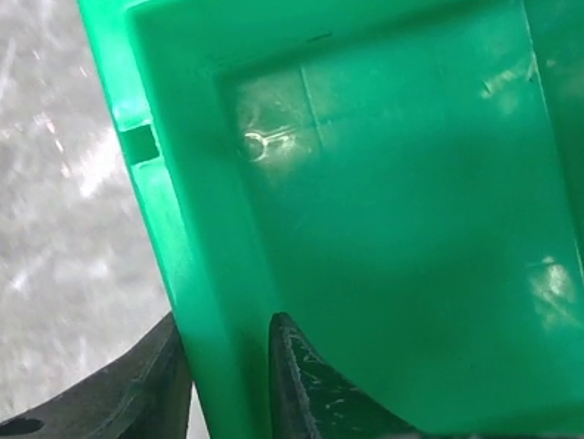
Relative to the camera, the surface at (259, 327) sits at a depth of 0.159 metres.
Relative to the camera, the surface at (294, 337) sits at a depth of 0.119 metres.
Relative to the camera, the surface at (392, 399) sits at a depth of 0.199 metres.
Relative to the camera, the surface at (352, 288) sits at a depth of 0.196 metres.
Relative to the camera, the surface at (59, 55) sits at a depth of 0.195 metres.
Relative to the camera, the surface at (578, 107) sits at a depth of 0.175 metres.
